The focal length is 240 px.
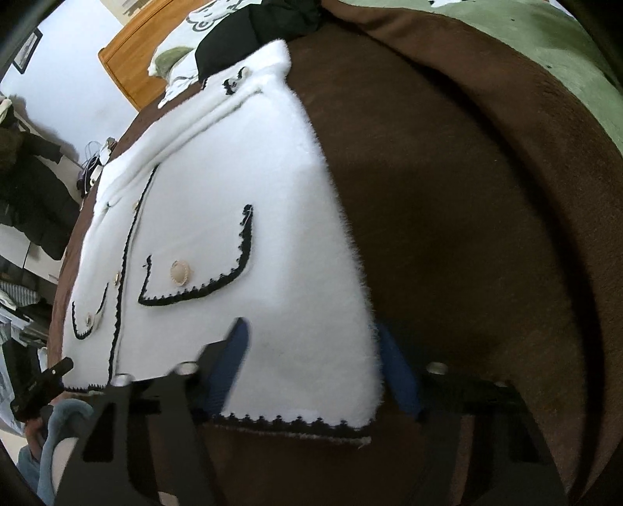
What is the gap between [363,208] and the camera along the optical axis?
0.140m

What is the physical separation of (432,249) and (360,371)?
0.072m

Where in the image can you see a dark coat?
[27, 186]

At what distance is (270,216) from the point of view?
16.1cm

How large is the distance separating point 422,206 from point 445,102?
0.412ft

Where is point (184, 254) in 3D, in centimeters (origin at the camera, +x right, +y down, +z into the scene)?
(-10.3, -0.4, 17.9)

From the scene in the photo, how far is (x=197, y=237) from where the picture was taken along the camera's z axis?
0.181 m

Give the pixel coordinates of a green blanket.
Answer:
(545, 39)

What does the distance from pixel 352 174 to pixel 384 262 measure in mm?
67

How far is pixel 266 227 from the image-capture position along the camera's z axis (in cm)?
15.7

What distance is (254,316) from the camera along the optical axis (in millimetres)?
134

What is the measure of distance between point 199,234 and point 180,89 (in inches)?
29.41

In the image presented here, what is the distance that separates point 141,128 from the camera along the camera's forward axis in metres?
0.553

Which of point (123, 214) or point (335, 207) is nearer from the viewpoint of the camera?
point (335, 207)

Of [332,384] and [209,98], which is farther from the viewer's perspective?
[209,98]

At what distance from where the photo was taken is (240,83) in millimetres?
249

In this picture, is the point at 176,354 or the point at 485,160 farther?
the point at 176,354

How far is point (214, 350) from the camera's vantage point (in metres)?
0.083

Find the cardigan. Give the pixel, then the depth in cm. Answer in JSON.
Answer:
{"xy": [234, 175], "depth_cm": 19.8}

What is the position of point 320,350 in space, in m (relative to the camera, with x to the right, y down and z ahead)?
(0.006, 0.045, 0.113)
